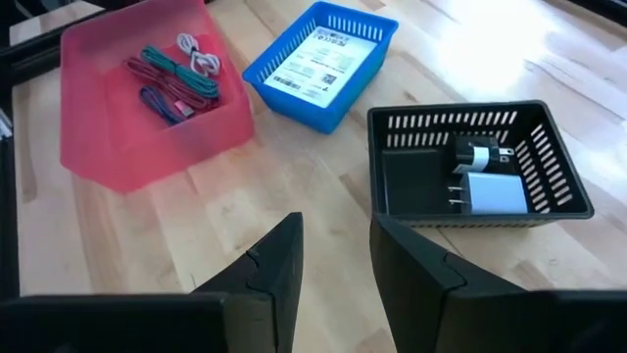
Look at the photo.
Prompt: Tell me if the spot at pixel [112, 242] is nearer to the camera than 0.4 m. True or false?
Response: True.

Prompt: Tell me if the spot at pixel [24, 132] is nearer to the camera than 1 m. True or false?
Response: True.

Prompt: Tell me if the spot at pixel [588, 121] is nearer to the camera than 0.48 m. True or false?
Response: True.

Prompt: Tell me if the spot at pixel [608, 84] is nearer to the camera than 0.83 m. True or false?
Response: True.

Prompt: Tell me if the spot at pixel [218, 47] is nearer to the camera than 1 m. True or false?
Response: True.

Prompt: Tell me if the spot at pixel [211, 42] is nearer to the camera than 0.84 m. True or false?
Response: True.

